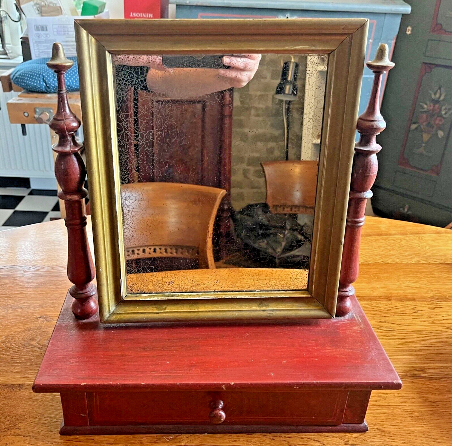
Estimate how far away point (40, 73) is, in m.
2.146
